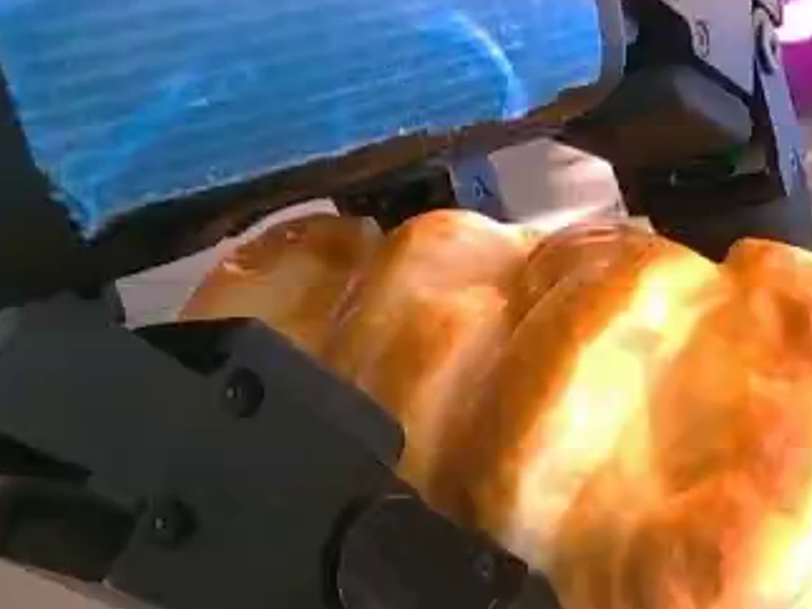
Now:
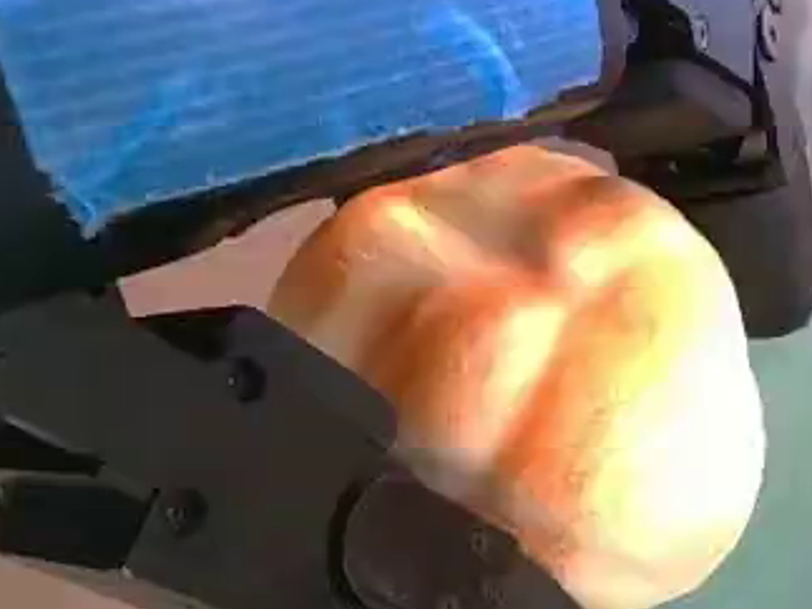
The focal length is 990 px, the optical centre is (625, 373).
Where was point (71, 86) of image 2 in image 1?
on the gripper
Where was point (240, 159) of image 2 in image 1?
on the gripper
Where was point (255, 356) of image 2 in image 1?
on the gripper
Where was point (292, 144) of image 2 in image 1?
on the gripper
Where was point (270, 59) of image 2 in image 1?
on the gripper
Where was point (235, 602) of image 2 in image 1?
on the gripper
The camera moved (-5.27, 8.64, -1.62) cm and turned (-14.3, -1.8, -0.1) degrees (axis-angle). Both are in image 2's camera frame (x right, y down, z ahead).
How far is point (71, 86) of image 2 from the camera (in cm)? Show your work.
In image 1: it moves with the camera, so can't triangulate
Depth by eye ~ 5.4 cm
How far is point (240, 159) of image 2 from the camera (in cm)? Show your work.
In image 1: it moves with the camera, so can't triangulate
Depth by eye ~ 6.0 cm
